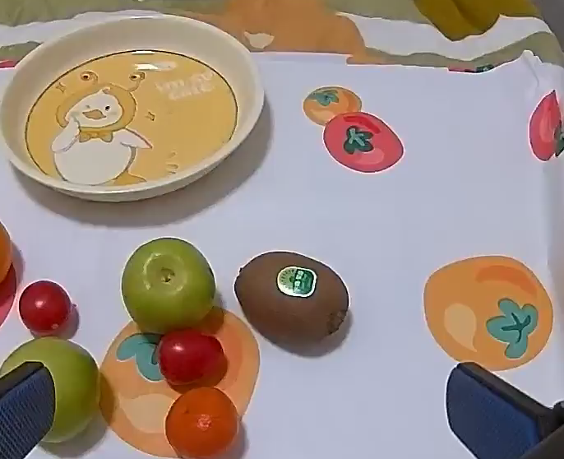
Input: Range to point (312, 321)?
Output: 32.8 cm.
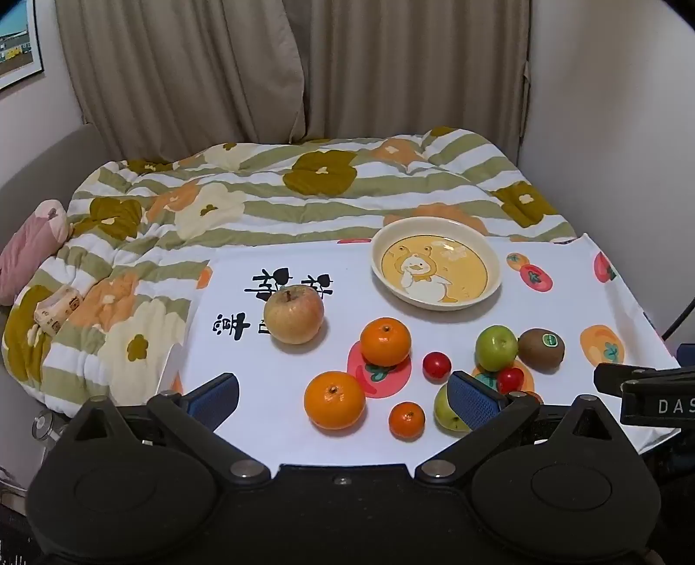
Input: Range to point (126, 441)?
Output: 6.2 cm.
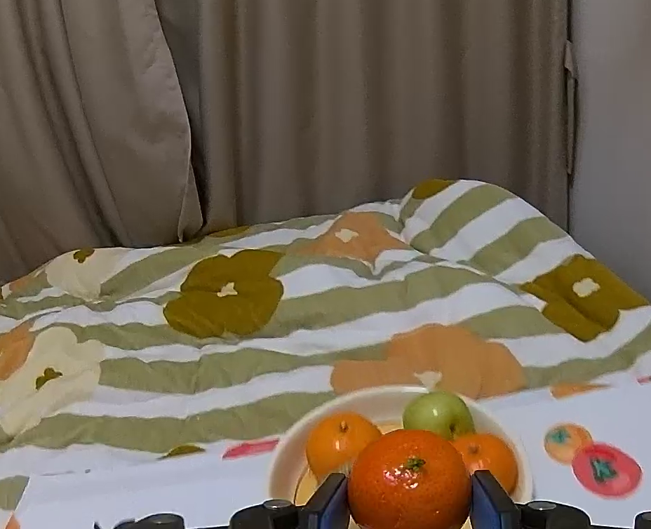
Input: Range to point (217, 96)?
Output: 123.9 cm.
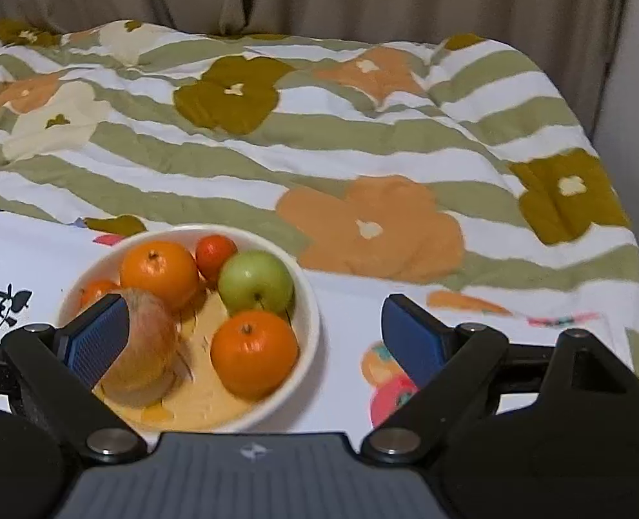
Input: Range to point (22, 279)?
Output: 39.0 cm.
